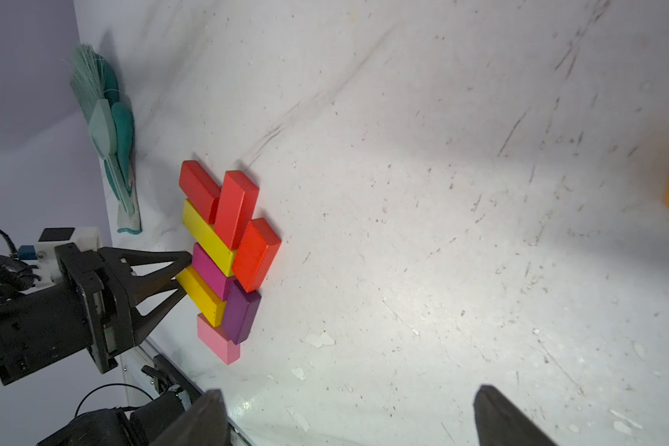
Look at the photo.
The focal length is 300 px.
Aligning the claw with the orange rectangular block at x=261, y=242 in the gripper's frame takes 7.0 cm to the left and 2.6 cm down.
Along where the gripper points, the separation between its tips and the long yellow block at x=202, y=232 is 20.2 cm.
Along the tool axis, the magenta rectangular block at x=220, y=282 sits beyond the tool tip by 17.8 cm.
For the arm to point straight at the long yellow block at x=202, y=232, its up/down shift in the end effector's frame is 4.4 cm down.
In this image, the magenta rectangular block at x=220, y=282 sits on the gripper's left.
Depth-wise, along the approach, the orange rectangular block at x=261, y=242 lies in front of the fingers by 15.1 cm.
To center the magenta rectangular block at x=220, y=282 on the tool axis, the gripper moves 12.5 cm to the left and 8.2 cm down.
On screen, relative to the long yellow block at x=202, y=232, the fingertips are lower.
